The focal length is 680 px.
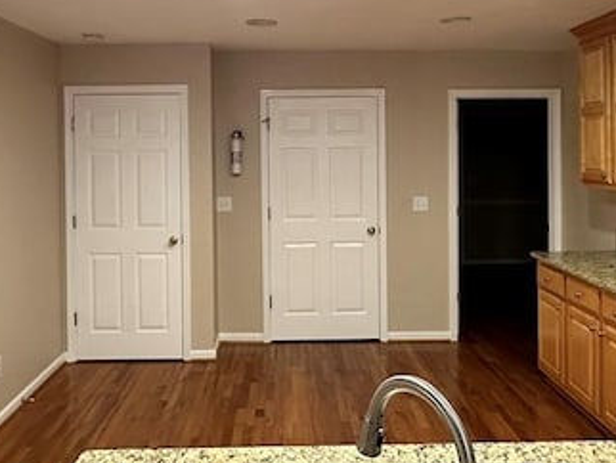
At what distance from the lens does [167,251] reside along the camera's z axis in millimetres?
5174

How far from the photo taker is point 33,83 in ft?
14.7

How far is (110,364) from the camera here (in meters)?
5.20

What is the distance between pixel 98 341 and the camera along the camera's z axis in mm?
5252

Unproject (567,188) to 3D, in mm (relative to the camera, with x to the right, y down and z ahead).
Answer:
(2104, -361, 5581)

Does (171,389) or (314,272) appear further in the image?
(314,272)

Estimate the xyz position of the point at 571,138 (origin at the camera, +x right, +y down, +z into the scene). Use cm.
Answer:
(213, -76, 551)

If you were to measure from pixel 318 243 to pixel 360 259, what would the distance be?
0.37 m

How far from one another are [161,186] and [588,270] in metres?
2.99

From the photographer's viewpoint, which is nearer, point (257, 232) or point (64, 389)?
point (64, 389)

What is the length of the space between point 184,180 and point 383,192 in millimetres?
1611

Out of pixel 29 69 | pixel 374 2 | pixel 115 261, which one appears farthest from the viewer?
pixel 115 261

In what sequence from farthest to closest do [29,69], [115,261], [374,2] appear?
[115,261] → [29,69] → [374,2]

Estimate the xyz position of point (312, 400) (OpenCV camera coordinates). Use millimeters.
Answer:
(27, 1053, 4450)

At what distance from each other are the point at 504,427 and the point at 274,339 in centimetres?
219

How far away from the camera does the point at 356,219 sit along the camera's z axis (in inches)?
220

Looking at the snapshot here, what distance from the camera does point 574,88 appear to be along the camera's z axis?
5421mm

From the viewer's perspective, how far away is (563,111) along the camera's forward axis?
219 inches

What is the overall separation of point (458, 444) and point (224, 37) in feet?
12.4

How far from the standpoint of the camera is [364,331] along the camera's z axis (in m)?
5.71

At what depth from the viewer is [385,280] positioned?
565 cm

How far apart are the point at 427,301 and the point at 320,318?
2.92 feet

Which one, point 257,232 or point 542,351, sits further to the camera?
point 257,232
